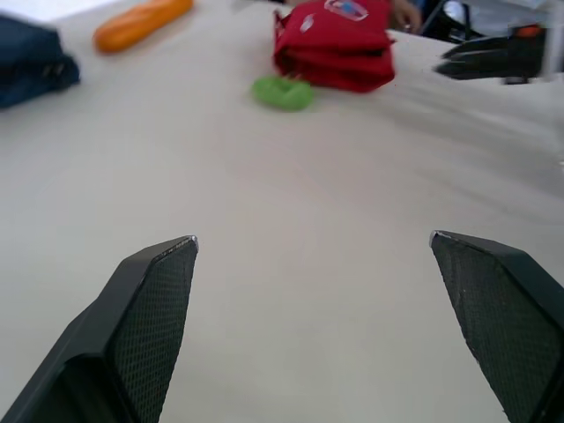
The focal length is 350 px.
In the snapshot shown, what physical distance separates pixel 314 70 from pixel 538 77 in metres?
0.25

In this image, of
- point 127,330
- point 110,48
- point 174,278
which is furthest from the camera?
point 110,48

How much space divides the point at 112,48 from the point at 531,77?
523 mm

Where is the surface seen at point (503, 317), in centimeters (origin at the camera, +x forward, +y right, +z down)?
(7.0, 4.5, 2.1)

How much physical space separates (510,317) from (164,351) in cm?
7.2

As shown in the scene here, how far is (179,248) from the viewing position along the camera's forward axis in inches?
3.55

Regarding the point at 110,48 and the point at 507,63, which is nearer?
the point at 507,63

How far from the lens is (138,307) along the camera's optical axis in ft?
0.21

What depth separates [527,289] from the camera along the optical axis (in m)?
0.06

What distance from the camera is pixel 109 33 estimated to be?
480 mm

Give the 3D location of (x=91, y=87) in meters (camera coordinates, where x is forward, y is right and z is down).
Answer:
(0.414, -0.233, -0.151)

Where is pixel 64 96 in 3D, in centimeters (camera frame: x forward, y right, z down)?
(39.7, -25.4, -13.5)

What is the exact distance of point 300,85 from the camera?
425 mm

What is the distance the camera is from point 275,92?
407 millimetres

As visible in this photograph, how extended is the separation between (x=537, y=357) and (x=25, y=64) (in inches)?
19.22

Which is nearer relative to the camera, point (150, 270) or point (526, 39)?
point (150, 270)

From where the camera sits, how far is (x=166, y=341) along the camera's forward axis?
3.01 inches

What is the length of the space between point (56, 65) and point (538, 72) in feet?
1.73

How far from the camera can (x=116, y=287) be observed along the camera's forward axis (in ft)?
0.22

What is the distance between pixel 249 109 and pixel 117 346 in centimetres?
36.2

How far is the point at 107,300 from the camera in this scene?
0.06 m

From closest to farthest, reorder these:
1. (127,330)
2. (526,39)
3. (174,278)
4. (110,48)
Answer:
1. (127,330)
2. (174,278)
3. (526,39)
4. (110,48)

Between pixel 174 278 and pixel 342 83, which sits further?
pixel 342 83
